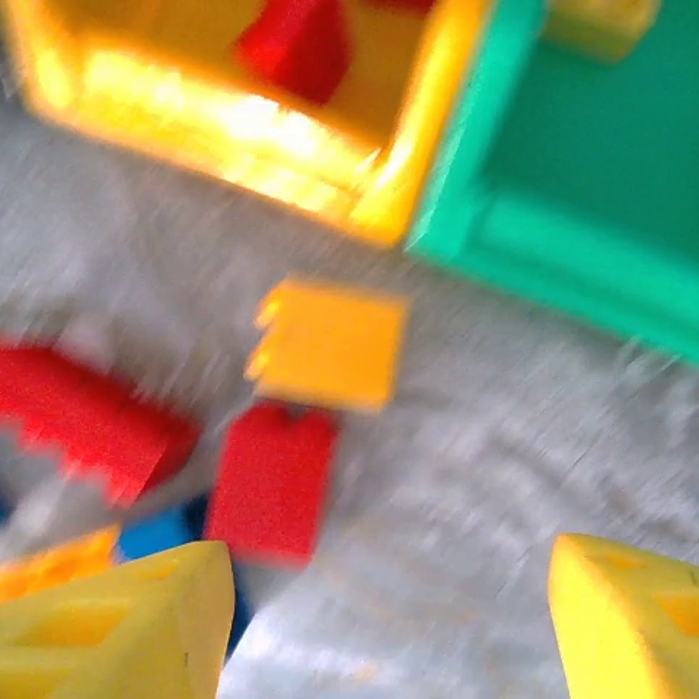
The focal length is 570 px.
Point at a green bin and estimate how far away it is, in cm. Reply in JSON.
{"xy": [656, 195], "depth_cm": 19.4}
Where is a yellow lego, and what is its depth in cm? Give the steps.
Pixel: (326, 353)
Edge pixels: (265, 334), (397, 357)
Apparent size = √((397 − 265)² + (357 − 334)²) = 134 px
True size ≈ 3.9 cm
Distance from the camera = focal length × true size ÷ apparent size = 570 × 3.9 ÷ 134 = 16.6 cm
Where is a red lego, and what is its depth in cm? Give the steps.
Pixel: (268, 495)
Edge pixels: (255, 560), (285, 407)
Apparent size = √((285 − 255)² + (560 − 407)²) = 156 px
True size ≈ 4.7 cm
Distance from the camera = focal length × true size ÷ apparent size = 570 × 4.7 ÷ 156 = 17.2 cm
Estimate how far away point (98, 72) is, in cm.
15.7
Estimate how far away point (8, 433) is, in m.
0.20
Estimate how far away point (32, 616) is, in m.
0.07
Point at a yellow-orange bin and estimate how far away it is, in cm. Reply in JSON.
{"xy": [144, 76], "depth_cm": 15.5}
